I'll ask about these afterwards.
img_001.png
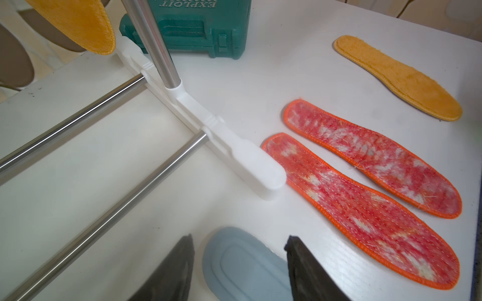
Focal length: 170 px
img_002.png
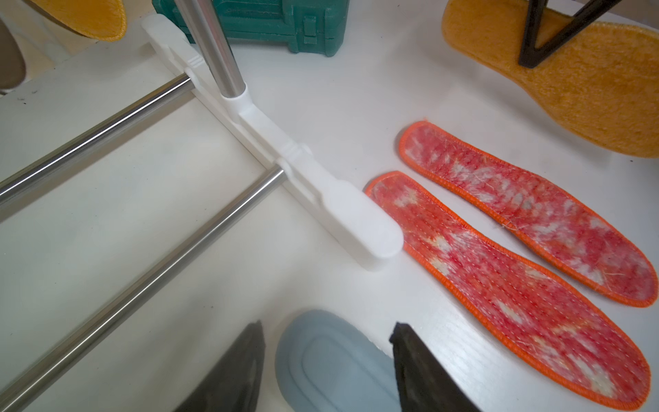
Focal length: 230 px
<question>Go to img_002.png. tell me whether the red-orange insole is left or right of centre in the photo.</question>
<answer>Right</answer>
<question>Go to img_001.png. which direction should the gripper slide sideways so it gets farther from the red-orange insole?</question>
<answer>Left</answer>
